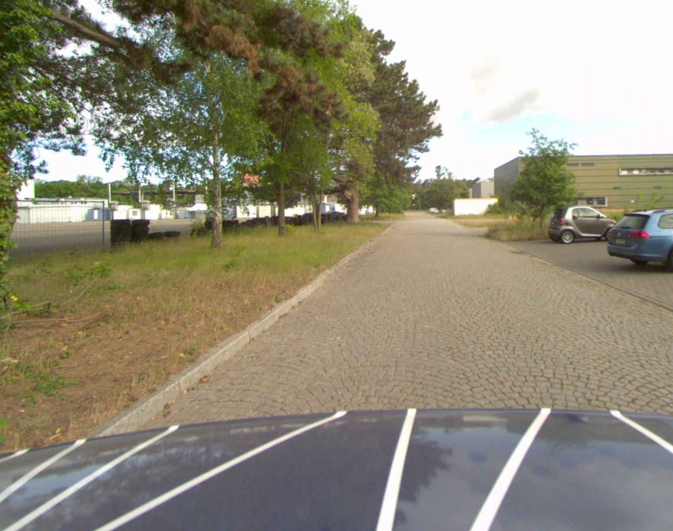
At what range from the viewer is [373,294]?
8.11 meters

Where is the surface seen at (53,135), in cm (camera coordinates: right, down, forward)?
(-287, -140, 468)

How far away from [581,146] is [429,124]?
11.4 metres

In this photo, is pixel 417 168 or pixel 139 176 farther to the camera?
pixel 417 168

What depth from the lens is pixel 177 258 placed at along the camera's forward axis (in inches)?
514

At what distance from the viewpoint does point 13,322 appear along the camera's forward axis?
201 inches

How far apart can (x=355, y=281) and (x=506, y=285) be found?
11.5ft

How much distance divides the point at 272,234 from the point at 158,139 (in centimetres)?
888

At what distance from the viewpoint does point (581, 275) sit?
912 cm

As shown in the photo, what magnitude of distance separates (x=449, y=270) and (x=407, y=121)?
16.3 metres

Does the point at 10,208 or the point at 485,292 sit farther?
the point at 485,292

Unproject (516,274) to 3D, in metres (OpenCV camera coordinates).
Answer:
(4.59, 0.27, 9.41)

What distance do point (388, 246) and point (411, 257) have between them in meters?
4.57

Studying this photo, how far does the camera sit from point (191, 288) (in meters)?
7.71

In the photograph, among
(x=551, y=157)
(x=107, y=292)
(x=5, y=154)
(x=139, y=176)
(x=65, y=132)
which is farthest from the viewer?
(x=551, y=157)

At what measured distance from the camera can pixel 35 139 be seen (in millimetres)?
4638

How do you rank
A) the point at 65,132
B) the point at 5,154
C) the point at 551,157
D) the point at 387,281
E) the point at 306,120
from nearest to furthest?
the point at 5,154 → the point at 65,132 → the point at 306,120 → the point at 387,281 → the point at 551,157

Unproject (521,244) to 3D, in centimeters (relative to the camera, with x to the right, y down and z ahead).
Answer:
(843, -86, 1663)

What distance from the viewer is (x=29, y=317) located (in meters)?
5.95

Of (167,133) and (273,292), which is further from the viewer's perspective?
(167,133)

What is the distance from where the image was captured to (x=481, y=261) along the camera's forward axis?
38.6 ft

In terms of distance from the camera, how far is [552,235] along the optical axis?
15655 mm

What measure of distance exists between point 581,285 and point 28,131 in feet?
30.3
